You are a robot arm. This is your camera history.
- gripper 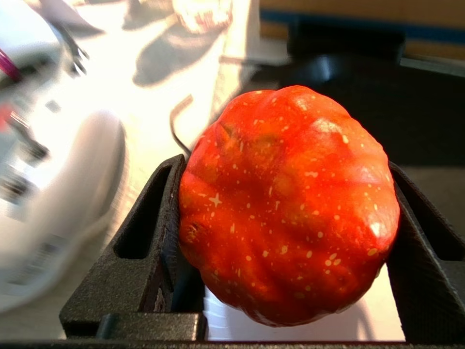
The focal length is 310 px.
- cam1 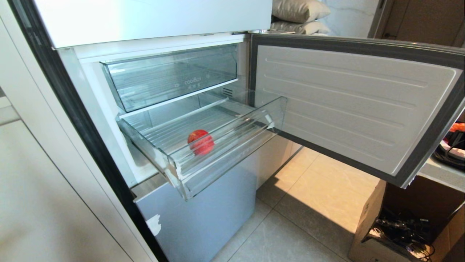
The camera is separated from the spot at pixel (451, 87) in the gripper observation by 21.4cm.
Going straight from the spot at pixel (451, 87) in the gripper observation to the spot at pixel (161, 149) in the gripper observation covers 21.5cm.
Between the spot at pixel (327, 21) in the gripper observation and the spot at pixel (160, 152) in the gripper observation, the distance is 18.0cm.
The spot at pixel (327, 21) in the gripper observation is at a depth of 26.2cm.
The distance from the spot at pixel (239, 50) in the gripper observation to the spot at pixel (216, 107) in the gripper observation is 8.1cm.
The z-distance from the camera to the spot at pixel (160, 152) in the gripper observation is 22.8cm.
